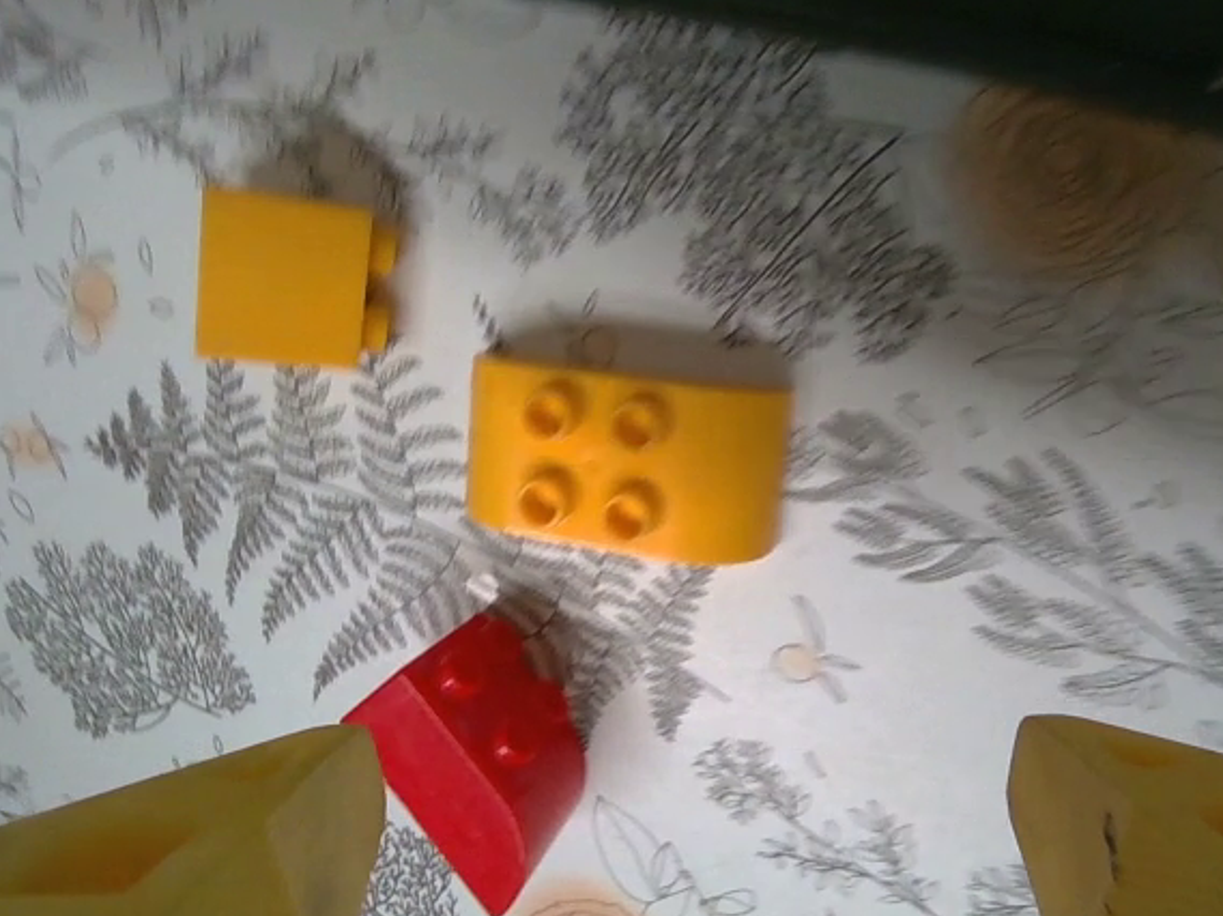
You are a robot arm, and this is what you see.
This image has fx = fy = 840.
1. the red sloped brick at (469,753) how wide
3.5 cm.
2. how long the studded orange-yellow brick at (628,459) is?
5.9 cm.
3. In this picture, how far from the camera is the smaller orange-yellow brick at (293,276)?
15.6 cm.
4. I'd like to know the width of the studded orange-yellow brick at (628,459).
3.1 cm.
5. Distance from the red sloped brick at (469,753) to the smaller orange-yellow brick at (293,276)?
9.4 cm.
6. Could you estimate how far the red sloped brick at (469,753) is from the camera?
15.1 cm.
